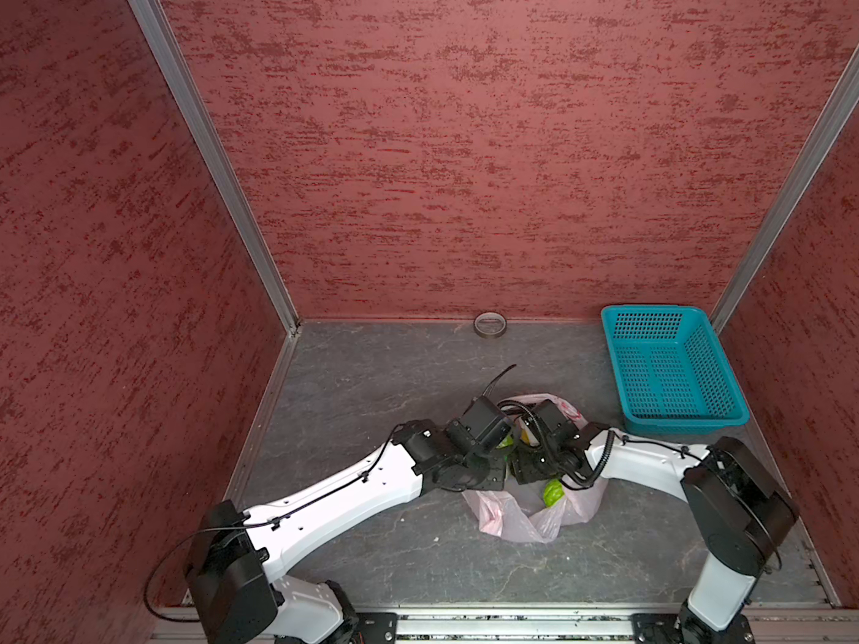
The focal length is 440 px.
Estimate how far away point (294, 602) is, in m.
0.525
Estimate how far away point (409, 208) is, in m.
0.999
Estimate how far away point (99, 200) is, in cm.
64.8
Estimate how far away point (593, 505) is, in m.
0.803
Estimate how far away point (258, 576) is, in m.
0.395
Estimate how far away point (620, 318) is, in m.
1.156
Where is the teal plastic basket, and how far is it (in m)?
(674, 374), 1.130 m
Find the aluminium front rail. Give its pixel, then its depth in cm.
(462, 636), 76.6 cm
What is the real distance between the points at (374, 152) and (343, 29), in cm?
20.5
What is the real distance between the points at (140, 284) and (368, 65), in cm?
53.7
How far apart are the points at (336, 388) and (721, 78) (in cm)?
102.8
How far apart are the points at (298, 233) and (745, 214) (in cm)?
105.1
